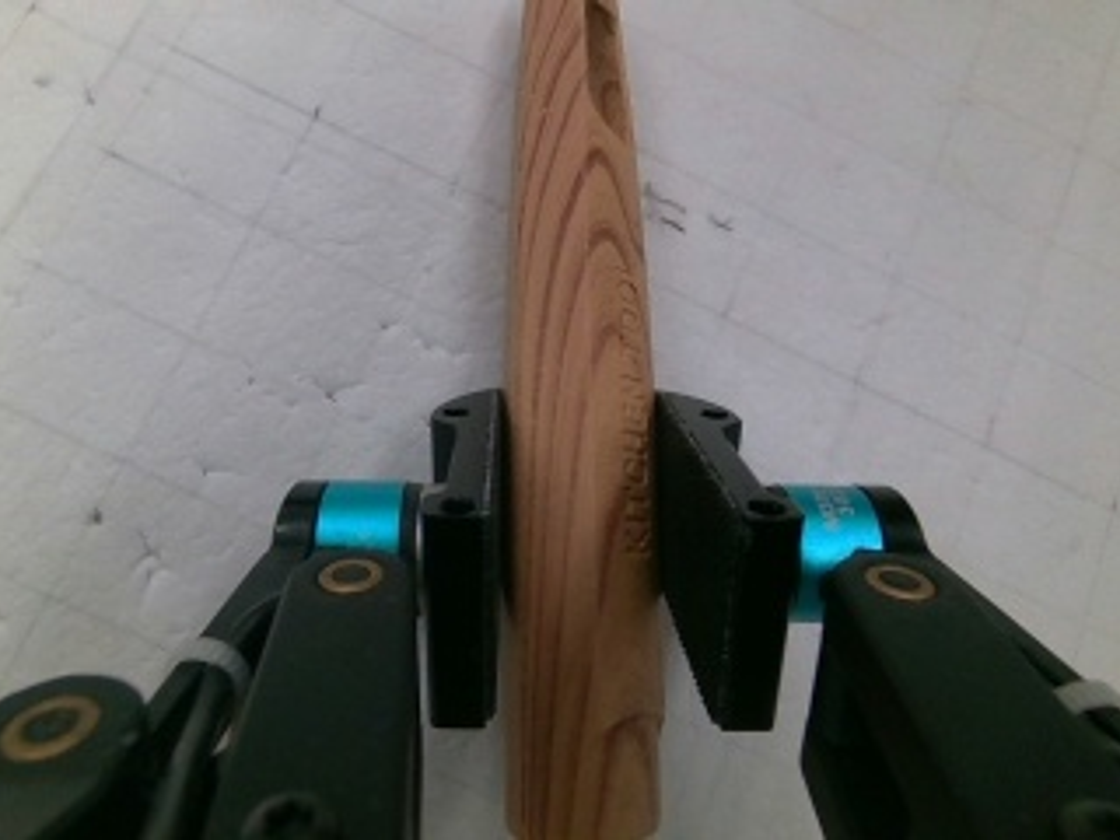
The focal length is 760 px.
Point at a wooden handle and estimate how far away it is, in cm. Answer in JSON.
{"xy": [589, 638], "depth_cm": 7.6}
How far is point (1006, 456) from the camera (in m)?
0.12
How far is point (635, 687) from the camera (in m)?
0.08
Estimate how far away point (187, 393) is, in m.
0.11
